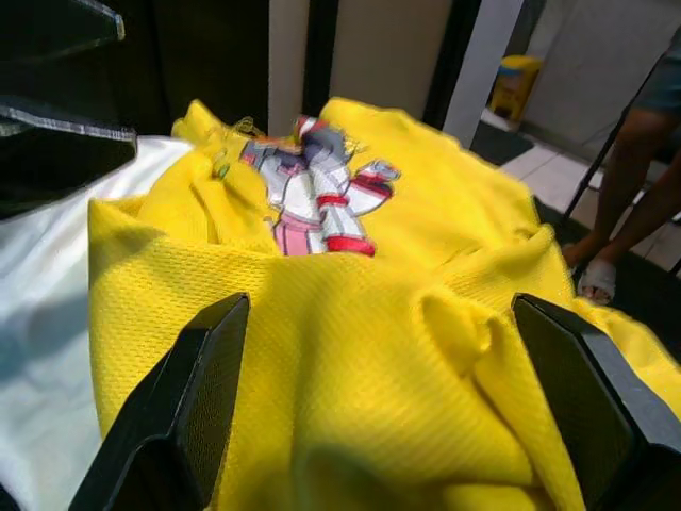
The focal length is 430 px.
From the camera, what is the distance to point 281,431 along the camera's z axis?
93 millimetres

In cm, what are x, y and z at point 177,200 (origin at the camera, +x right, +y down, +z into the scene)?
(-5.6, -1.6, 14.8)

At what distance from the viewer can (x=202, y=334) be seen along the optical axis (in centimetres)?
8.6

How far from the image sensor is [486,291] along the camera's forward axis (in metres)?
0.13

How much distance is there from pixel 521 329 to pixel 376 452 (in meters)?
0.05

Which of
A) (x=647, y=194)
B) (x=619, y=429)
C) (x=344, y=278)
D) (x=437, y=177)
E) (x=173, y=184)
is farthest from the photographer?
(x=647, y=194)

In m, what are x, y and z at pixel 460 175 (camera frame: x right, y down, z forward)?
(0.056, -0.034, 0.203)

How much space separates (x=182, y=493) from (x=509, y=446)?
0.198 feet

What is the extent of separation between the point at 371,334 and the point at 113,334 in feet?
0.21

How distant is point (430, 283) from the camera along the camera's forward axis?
98 mm

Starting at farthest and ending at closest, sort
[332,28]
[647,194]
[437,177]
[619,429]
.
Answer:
[647,194]
[332,28]
[437,177]
[619,429]

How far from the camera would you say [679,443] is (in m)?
0.07

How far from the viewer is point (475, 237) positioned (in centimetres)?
15.7

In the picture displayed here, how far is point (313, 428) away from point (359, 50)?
880 mm

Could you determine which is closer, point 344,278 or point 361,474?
point 361,474

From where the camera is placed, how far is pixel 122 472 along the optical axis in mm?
61

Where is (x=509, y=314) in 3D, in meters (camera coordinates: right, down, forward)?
(0.047, 0.018, 0.119)

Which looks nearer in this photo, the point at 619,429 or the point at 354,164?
the point at 619,429

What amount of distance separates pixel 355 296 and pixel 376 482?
3.7 centimetres

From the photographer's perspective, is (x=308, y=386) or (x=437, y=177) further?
(x=437, y=177)

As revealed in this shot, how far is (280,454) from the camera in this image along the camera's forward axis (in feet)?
0.30

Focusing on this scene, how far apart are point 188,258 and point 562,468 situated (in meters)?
0.10

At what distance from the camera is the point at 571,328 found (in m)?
0.09
